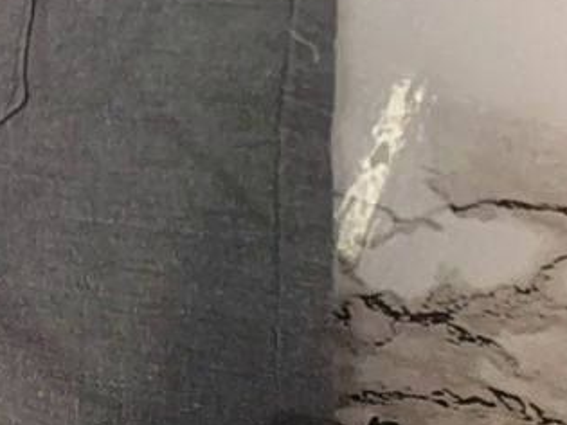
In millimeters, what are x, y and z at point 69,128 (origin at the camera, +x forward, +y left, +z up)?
(108, 39, 15)

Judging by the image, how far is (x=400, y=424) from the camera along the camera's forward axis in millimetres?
101

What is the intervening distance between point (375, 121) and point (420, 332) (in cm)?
3.8

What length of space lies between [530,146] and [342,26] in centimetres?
4.1

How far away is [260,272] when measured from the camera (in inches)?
4.09

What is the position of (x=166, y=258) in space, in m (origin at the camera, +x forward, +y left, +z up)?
(0.105, 0.020, -0.008)

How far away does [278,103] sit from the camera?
10.8cm

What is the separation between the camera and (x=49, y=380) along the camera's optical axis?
0.102m

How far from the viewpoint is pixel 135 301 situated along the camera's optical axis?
0.341ft

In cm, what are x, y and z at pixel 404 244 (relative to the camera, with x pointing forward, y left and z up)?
(10.5, -2.1, -0.6)

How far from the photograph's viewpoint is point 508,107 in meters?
0.108

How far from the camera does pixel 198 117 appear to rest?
107 millimetres

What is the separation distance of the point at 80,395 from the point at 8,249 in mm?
29

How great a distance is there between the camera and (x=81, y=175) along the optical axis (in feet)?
0.350

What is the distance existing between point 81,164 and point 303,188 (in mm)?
40

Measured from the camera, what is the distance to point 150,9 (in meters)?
0.109

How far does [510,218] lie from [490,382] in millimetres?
29

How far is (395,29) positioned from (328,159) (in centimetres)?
2.8
